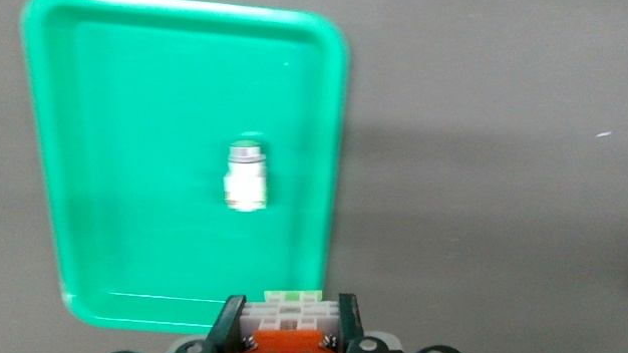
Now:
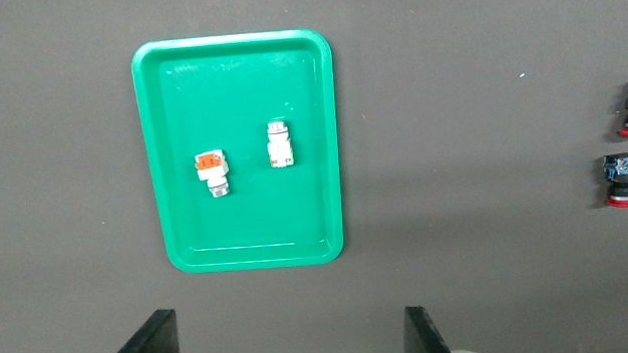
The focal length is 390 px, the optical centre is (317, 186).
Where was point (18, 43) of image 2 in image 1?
out of view
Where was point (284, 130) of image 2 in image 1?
[257, 159]
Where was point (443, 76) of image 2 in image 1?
[497, 116]
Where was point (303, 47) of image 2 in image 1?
[305, 40]
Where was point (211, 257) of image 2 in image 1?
[131, 308]
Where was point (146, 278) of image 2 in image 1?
[38, 319]
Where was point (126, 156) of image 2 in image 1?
[18, 154]
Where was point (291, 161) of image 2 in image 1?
[262, 204]
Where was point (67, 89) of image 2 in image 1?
out of view
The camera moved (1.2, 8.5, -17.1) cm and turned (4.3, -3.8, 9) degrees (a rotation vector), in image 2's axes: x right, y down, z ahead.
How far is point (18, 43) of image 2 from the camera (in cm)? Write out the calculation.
Same point in image 1: out of view, so can't triangulate
Depth ~ 52.4 cm
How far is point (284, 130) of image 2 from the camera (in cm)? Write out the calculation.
Same point in image 1: (257, 159)
Lens distortion: small
Corrected for the turn = (257, 159) rotated by (-4.3, 3.8, -9) degrees = (282, 196)
Shift in y = 196 - 130 = 66 px
Pixels from centre = 196 - 186 = 10 px
Depth = (focal length * move down - pixels from centre * move ahead) / shift = (390 * 8.5 - 10 * (-17.1)) / 66 = (3315 - (-171)) / 66 = 3486 / 66 = 52.8 cm
